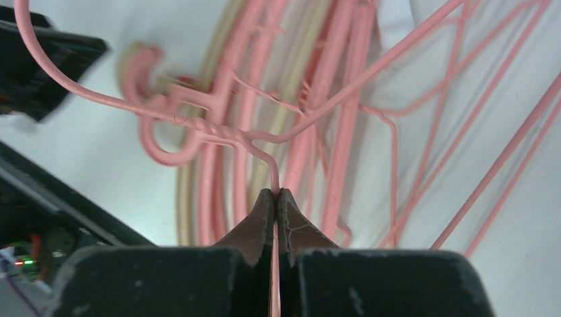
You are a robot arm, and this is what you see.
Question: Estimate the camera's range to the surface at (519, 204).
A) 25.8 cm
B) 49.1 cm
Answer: A)

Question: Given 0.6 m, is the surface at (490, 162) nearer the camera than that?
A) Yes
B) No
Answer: A)

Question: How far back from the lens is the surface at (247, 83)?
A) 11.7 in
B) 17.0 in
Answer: A)

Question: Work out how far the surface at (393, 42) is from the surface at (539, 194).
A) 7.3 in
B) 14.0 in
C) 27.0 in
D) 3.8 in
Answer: A)

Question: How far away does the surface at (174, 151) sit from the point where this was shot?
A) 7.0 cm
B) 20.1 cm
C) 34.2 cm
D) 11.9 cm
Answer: C)

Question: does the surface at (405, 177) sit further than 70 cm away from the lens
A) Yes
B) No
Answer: B)

